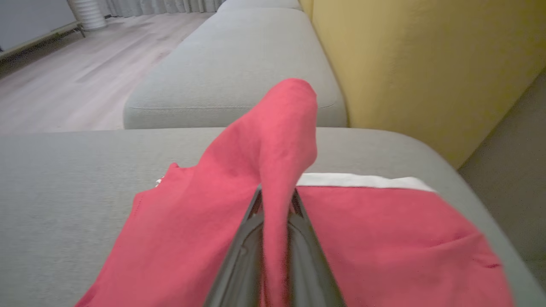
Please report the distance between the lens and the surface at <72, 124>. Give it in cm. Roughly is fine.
From the viewpoint of this photo, the surface at <72, 124> is 105 centimeters away.
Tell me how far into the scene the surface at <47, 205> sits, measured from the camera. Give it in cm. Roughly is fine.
In this image, the depth of the surface at <47, 205> is roughly 23 centimeters.
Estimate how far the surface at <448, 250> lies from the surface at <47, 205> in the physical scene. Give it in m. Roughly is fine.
Measured in 3D, the distance from the surface at <47, 205> to the surface at <448, 250> is 0.40 meters.
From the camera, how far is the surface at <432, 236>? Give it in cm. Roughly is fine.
In this image, the depth of the surface at <432, 236> is roughly 17 centimeters.
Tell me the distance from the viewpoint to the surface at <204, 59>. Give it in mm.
Along the camera's viewing axis, the surface at <204, 59> is 591 millimeters out.
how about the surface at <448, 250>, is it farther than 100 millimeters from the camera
yes
